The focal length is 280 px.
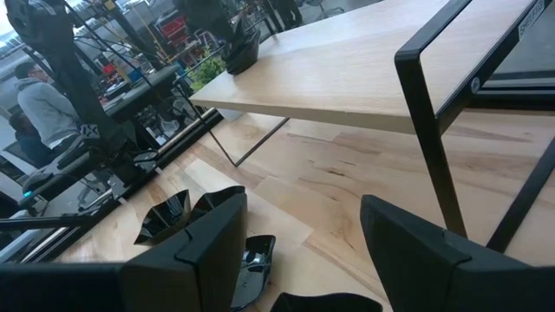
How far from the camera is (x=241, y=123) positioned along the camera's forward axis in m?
0.673

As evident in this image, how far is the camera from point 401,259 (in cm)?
7.9

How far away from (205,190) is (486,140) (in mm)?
408

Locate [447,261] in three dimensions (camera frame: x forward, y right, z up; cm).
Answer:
(6.0, 3.7, -2.2)

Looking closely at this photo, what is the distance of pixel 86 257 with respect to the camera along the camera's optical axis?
0.527 metres

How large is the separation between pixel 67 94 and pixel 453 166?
0.663 meters

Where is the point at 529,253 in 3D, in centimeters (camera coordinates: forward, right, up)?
(19.3, 17.4, -6.6)

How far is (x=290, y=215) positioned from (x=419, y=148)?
16.8 centimetres

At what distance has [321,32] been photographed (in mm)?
344

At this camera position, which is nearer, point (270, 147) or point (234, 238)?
point (234, 238)

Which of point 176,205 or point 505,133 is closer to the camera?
point 505,133

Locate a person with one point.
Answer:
(39,103)

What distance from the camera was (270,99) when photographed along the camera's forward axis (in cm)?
25.0

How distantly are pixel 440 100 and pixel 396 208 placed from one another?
69 millimetres

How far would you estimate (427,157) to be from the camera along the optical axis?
0.137 meters

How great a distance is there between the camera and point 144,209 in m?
0.568

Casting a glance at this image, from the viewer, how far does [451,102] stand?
0.130 metres
